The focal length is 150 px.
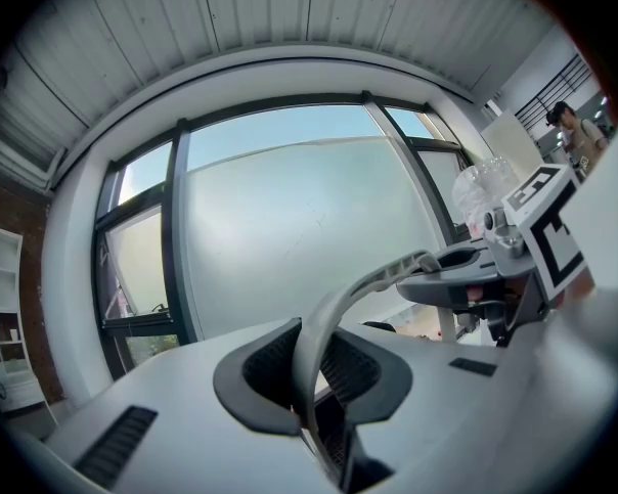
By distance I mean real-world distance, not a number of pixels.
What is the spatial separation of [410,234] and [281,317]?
3.012ft

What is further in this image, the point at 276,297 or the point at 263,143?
the point at 263,143

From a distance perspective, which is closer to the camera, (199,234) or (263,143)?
(199,234)

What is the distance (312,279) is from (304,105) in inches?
54.92

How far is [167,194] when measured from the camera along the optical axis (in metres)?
0.684

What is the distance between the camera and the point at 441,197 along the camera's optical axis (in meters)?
0.861

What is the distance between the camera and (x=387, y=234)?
876mm

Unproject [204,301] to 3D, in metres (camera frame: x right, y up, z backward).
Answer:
(-0.564, -0.298, -0.713)

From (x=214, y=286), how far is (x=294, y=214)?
0.591m

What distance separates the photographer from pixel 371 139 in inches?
39.91

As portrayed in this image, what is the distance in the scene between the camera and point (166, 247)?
633 millimetres

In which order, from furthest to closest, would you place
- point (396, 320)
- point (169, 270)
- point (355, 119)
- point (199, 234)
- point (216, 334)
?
point (355, 119) → point (396, 320) → point (199, 234) → point (216, 334) → point (169, 270)

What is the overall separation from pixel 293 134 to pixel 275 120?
228 mm

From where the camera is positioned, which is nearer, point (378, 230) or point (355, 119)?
point (378, 230)

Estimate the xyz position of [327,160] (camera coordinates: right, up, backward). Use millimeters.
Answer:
(128, 574, -933)

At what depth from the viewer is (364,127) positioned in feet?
3.429

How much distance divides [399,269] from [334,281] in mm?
703

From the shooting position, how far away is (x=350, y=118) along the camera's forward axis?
105.3 cm

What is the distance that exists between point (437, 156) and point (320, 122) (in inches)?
42.95

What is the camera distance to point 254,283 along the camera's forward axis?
2.485 feet

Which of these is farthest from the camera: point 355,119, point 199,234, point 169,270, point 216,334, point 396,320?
point 355,119

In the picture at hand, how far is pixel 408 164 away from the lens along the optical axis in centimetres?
96.5

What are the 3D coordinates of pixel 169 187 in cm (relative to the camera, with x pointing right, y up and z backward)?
(-83.6, 35.4, -69.2)
